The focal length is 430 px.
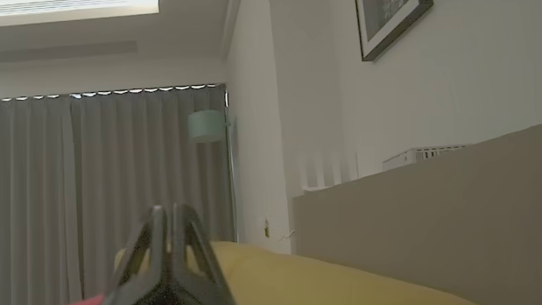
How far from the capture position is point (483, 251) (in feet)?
2.412

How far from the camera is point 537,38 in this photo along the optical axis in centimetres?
99.8

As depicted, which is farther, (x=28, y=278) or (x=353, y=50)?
(x=28, y=278)

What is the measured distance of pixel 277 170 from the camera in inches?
83.11

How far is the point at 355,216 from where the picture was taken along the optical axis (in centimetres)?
123.6

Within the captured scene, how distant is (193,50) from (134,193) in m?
1.392

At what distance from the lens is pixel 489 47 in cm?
113.1

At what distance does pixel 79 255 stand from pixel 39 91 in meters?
1.556

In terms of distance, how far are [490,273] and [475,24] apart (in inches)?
27.00

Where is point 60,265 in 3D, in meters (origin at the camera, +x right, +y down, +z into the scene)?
(-1.814, 0.984, 3.439)

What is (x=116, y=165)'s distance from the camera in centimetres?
372.7

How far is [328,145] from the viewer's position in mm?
1977

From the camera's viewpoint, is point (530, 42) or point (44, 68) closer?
point (530, 42)

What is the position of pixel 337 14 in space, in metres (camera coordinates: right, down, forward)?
(0.272, -0.595, 2.042)

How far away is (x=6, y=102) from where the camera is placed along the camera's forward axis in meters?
3.619

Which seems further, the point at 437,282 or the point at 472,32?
the point at 472,32

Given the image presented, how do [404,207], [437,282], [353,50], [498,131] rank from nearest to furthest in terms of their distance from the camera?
1. [437,282]
2. [404,207]
3. [498,131]
4. [353,50]

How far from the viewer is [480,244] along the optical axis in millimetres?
742

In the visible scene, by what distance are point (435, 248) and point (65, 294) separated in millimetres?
3401

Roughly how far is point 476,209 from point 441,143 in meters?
0.603

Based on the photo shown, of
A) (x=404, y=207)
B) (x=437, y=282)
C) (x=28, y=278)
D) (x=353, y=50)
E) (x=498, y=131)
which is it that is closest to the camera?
(x=437, y=282)

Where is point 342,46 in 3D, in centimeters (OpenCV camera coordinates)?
(28.9, -44.8, 199.4)

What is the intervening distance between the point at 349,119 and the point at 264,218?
2.556ft
